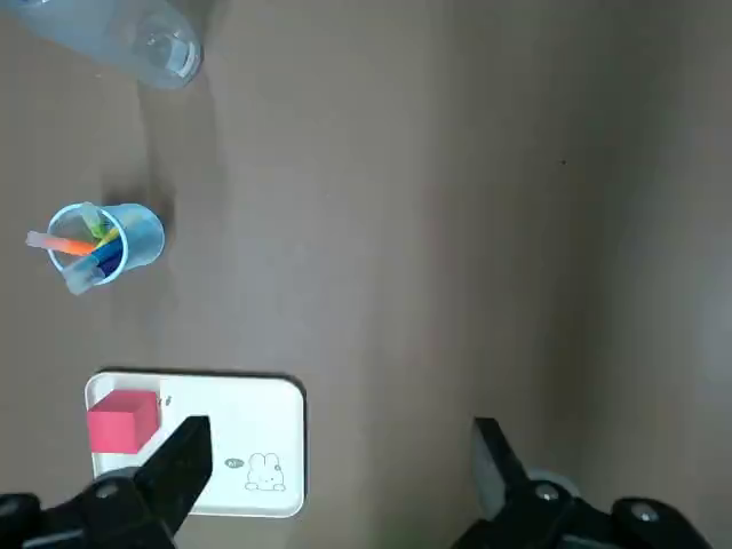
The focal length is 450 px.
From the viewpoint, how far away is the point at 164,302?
0.595 m

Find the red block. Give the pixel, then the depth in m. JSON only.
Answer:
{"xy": [122, 422], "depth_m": 0.559}

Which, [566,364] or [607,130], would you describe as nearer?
[607,130]

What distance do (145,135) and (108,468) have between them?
47.4 cm

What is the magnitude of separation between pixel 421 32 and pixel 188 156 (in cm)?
32.3

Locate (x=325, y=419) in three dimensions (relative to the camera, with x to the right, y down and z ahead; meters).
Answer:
(-0.060, 0.196, 0.627)

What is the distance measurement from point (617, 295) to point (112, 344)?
0.687 metres

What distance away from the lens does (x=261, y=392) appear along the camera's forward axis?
0.617m

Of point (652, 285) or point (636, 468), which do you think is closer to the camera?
point (652, 285)

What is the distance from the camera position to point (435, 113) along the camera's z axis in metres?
0.542

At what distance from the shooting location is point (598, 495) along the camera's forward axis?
0.648 meters

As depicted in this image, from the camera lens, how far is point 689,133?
544mm

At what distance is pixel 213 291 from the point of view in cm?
59.1

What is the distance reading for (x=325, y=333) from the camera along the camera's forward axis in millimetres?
601

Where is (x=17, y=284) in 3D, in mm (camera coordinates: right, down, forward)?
(-471, 4, 591)

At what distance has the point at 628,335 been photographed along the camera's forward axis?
23.52 inches

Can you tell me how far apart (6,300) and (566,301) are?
2.474 ft
